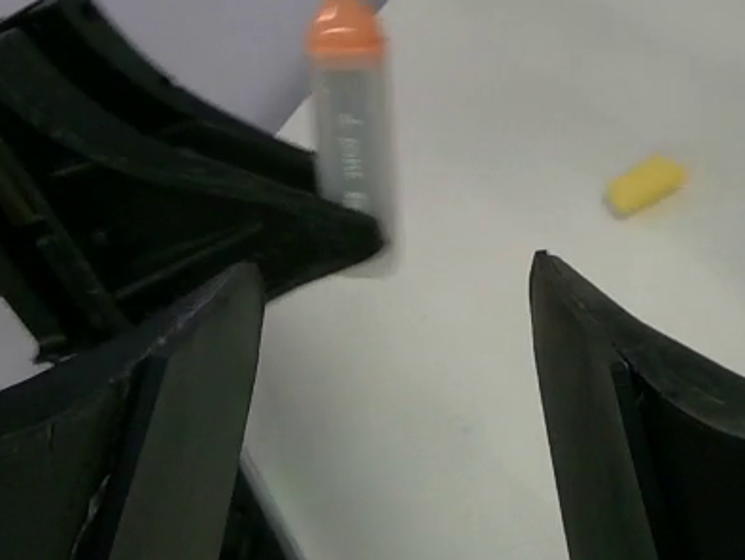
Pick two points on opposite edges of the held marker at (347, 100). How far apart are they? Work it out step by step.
Actual span ~ 2.2 cm
Edge pixels: (311, 103), (388, 98)
Apparent span = sqrt((388 - 311)**2 + (103 - 98)**2) = 77 px
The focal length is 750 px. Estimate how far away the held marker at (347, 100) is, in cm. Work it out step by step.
Distance = focal length * actual span / apparent span = 750 * 2.2 / 77 = 21.4 cm
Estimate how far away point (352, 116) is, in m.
0.21
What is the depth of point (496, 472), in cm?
41.9
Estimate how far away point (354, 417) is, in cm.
48.9
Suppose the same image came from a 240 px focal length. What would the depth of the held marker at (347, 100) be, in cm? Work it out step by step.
Distance = focal length * actual span / apparent span = 240 * 2.2 / 77 = 6.9 cm
